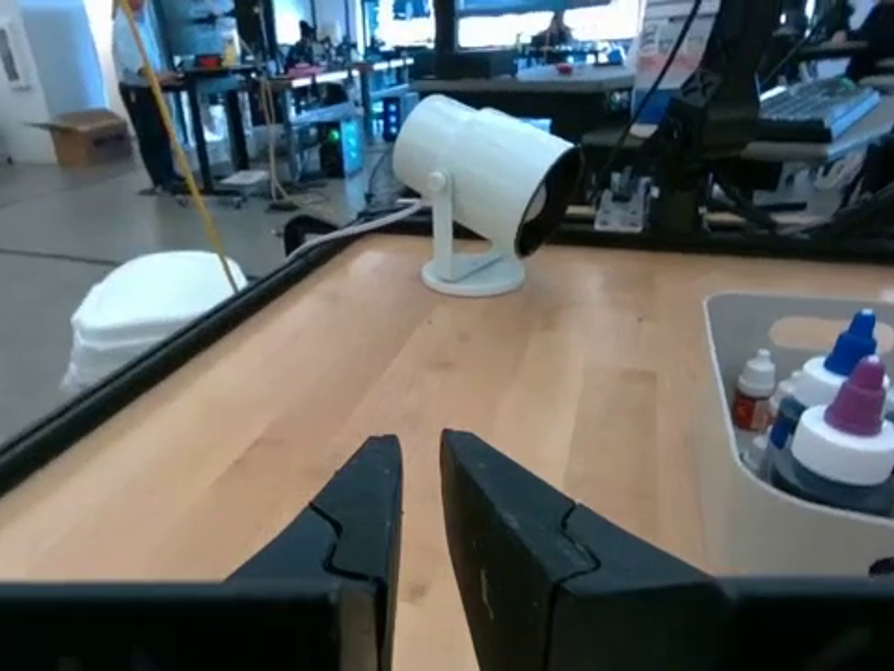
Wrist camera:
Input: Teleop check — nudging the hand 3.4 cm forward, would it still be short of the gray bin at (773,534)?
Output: yes
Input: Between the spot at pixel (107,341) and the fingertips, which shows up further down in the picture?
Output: the fingertips
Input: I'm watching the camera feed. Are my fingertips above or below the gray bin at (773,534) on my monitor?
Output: above
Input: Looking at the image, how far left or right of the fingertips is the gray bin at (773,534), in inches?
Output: 5.4 right
